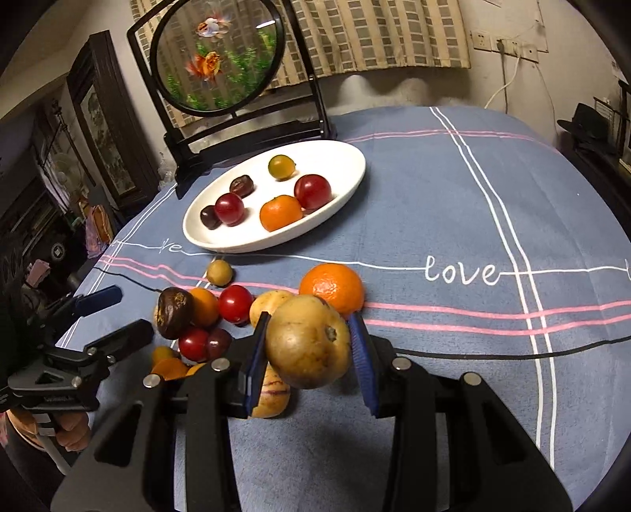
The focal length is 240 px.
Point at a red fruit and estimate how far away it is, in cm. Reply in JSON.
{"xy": [235, 299], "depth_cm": 18.6}
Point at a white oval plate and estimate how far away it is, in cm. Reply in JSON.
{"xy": [340, 162], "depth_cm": 31.5}
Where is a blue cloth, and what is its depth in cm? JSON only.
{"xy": [478, 242], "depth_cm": 17.6}
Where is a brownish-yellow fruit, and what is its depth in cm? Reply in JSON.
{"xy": [307, 336], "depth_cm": 9.3}
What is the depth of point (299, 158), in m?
0.370
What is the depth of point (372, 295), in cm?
18.1
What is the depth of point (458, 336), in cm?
13.4
